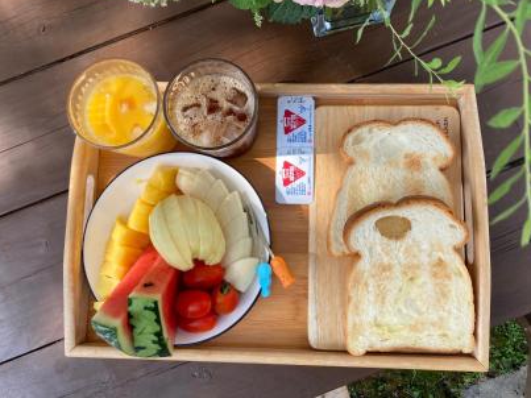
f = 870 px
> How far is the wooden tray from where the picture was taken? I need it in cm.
85.5 centimetres
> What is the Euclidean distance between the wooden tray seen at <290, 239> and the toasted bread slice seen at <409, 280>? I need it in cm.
12.1 centimetres
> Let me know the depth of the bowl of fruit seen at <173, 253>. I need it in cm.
78.3 centimetres
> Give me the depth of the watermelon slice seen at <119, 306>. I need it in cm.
75.6 centimetres
